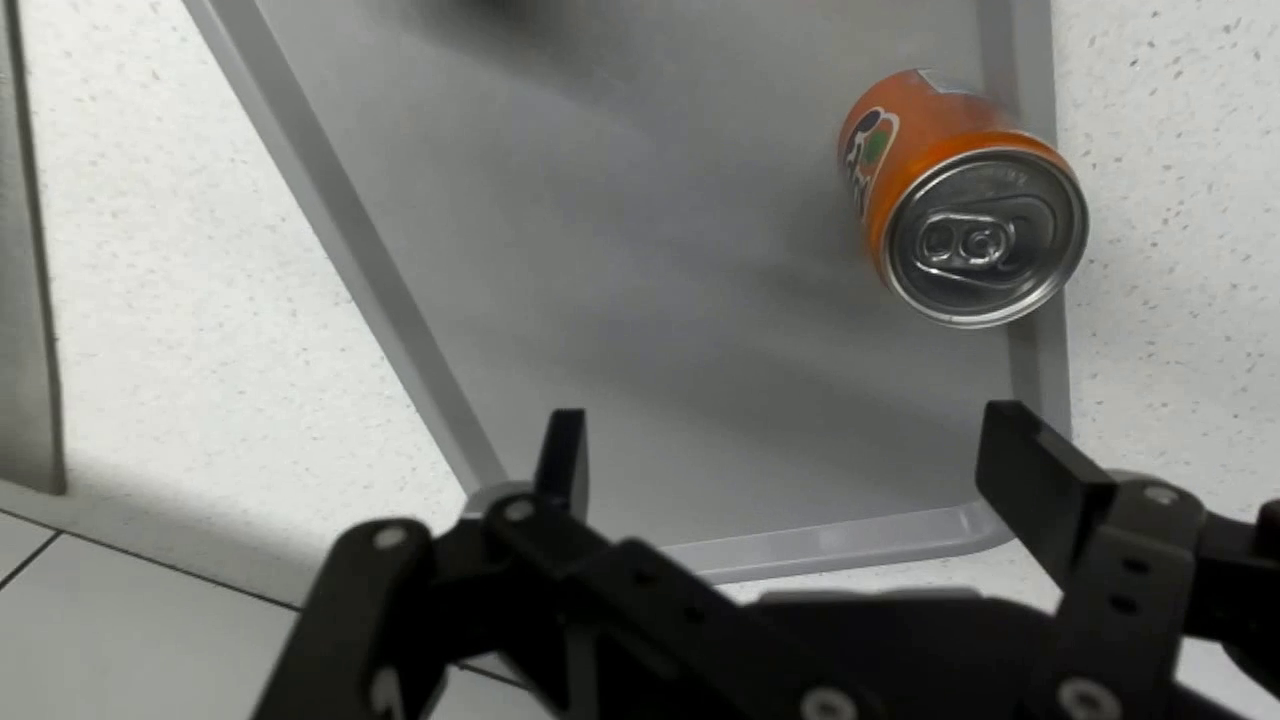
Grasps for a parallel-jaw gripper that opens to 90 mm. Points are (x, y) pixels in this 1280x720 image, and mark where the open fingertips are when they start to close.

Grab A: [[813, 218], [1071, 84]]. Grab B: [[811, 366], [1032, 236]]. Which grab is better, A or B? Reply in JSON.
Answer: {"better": "A", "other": "finger_hits_object"}

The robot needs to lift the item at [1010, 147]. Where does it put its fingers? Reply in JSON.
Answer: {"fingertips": [[845, 270], [1083, 126]]}

